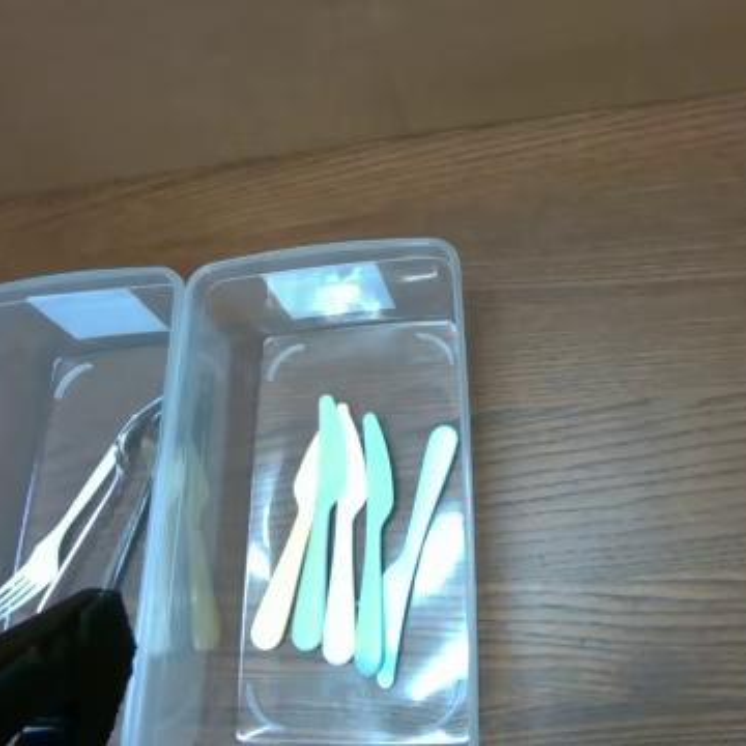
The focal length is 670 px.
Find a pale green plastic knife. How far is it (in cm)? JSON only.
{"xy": [309, 612], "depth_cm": 44.9}
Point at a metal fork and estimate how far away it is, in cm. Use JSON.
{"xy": [34, 579], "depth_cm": 49.6}
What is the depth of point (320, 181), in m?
0.592
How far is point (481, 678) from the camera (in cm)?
42.5
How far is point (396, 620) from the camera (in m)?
0.437
